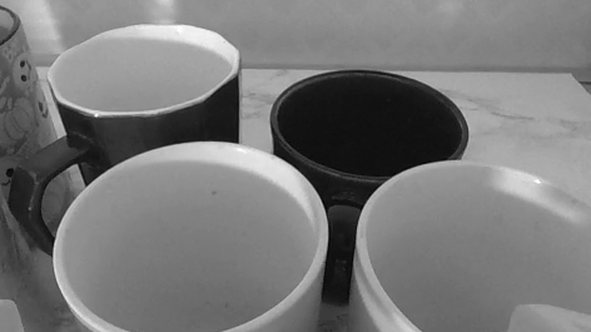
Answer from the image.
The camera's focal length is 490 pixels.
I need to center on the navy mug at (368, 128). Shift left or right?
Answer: right
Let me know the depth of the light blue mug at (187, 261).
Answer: ~0.206 meters
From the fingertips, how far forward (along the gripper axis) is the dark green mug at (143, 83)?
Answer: ~0.161 meters
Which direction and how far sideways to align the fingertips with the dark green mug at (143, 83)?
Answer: left 0.060 meters
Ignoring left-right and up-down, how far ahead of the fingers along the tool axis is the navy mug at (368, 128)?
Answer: ~0.181 meters
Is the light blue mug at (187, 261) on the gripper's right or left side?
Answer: left
